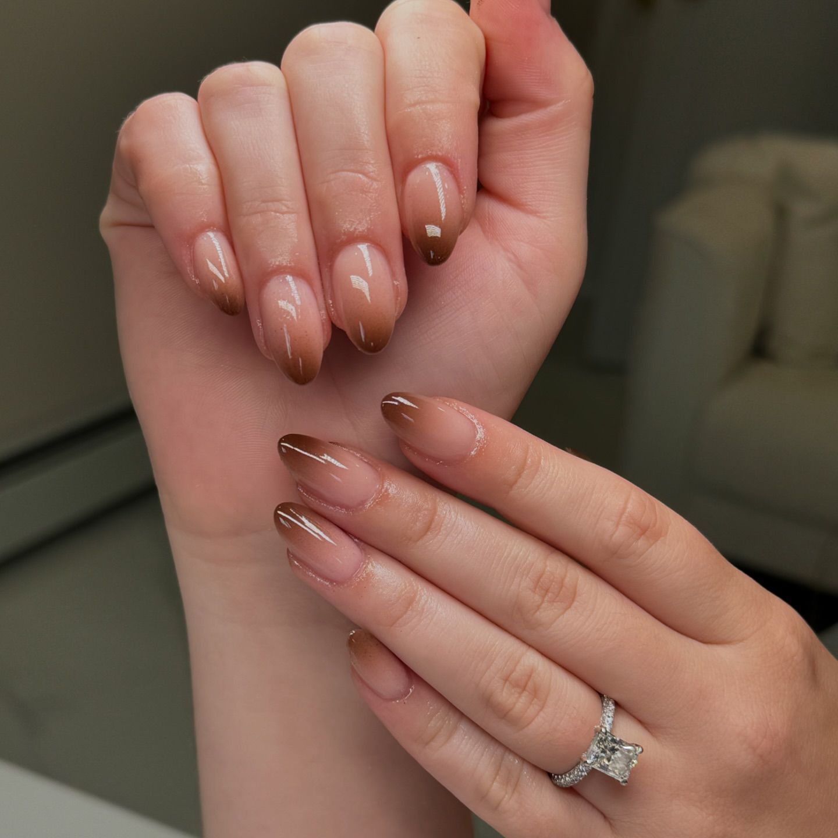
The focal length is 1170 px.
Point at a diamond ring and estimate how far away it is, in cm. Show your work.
Position in the image: (603, 753)
Edge pixels: (565, 788), (614, 706)
Span in the image = sqrt((614 - 565)^2 + (788 - 706)^2) = 96 px
Physical span ≈ 1.7 cm
Distance from the camera = focal length * physical span / span in the image = 1170 * 1.7 / 96 = 20.7 cm
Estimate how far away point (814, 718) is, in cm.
22.6
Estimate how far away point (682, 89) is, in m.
0.281
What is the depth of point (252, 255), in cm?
18.9
